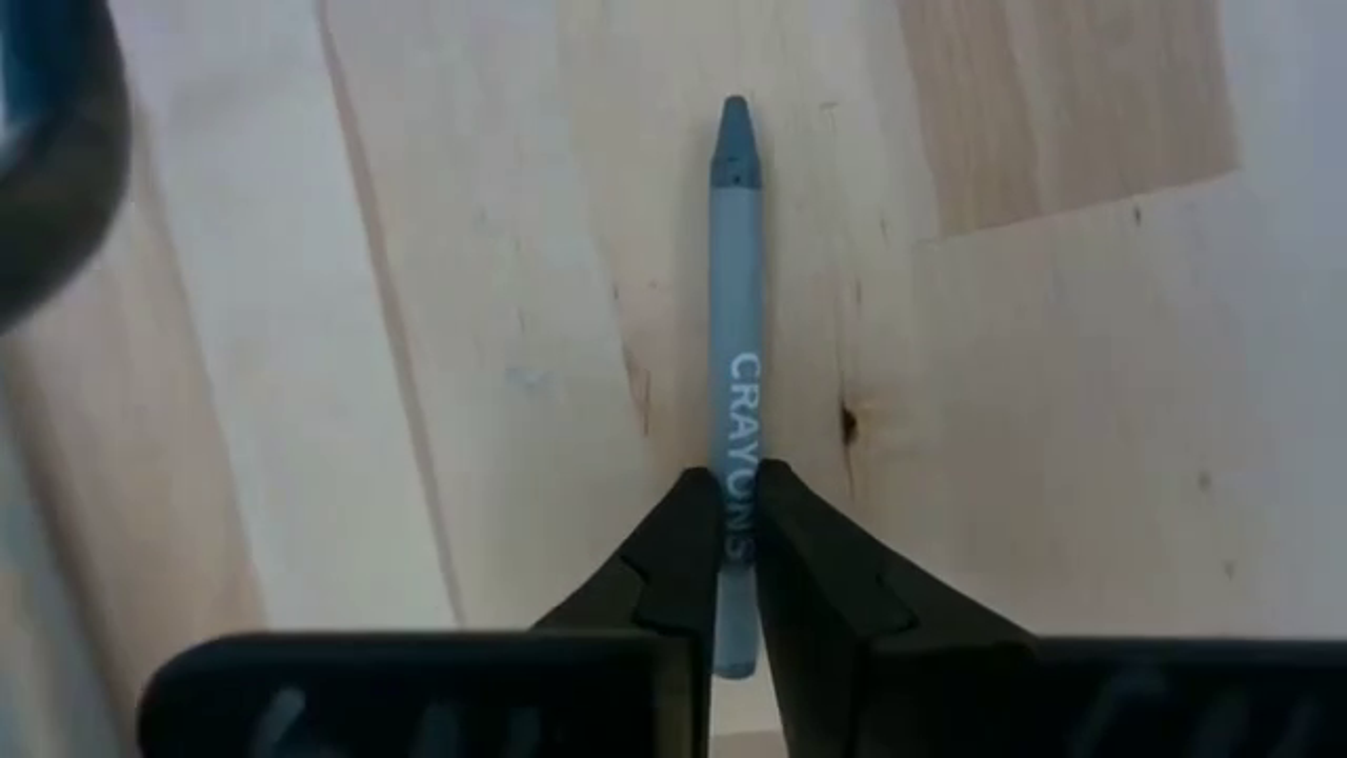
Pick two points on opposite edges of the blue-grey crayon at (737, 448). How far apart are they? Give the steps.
Real size: about 8.0 cm
Edge pixels: (737, 97), (737, 676)
Size in pixels = 676 - 97 = 579 px
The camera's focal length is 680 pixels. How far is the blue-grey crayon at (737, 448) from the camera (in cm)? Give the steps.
Distance = focal length * real size / size in pixels = 680 * 8.0 / 579 = 9.4 cm
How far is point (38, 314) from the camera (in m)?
0.125
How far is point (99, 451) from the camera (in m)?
0.128
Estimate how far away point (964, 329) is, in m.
0.086
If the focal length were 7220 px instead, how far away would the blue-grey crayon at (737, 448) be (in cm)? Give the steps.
Distance = focal length * real size / size in pixels = 7220 * 8.0 / 579 = 99.8 cm
